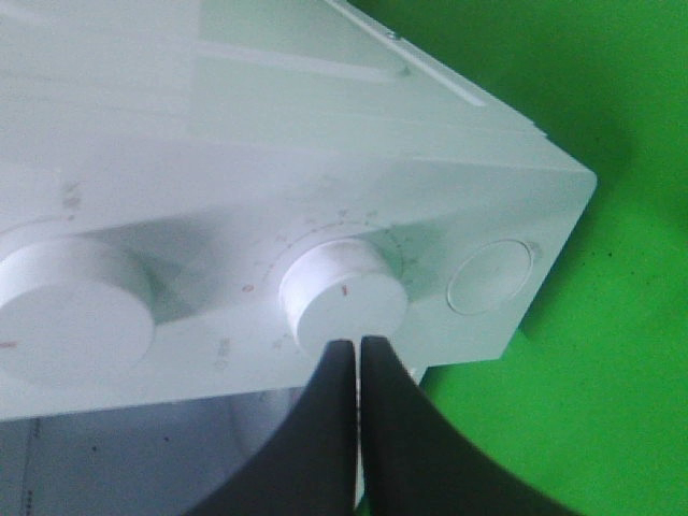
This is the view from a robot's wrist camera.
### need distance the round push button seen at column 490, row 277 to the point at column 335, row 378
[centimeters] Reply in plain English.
I get 10.4 cm.

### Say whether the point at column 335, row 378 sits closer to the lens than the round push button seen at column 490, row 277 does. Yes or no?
yes

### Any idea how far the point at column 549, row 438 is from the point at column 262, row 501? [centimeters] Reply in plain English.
Approximately 19.0 cm.

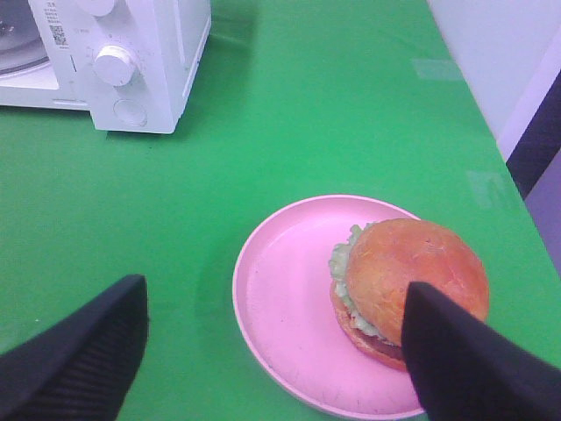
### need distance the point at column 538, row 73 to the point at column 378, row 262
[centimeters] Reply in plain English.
I get 34.4 cm.

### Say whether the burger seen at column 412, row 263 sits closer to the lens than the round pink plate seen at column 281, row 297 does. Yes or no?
yes

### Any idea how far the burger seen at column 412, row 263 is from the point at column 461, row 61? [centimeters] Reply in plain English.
Approximately 47.6 cm.

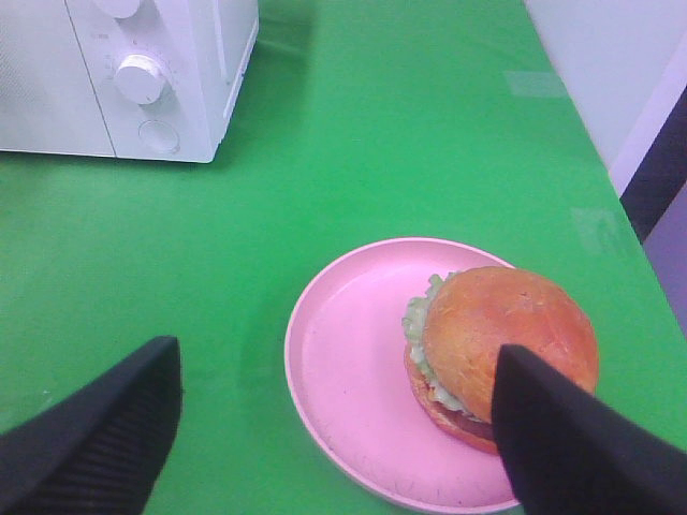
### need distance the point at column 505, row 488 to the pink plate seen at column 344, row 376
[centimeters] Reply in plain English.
I get 12.3 cm.

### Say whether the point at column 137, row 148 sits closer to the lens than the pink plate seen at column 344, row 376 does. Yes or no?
no

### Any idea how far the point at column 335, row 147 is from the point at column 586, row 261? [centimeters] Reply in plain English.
Approximately 26.1 cm.

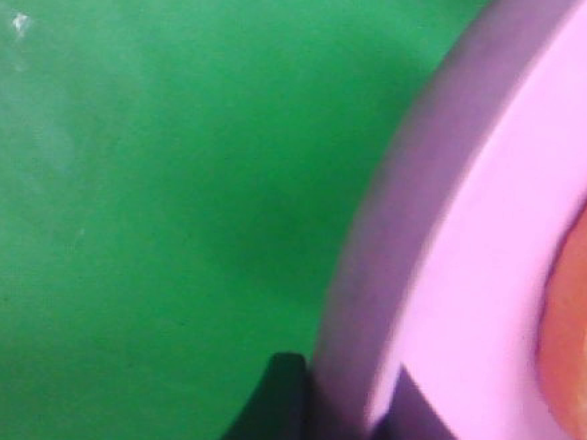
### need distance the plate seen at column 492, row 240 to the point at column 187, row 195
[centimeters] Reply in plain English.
I get 13.0 cm.

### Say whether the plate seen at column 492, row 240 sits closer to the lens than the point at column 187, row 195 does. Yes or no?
yes

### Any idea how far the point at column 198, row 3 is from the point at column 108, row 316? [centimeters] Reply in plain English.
Approximately 10.9 cm.

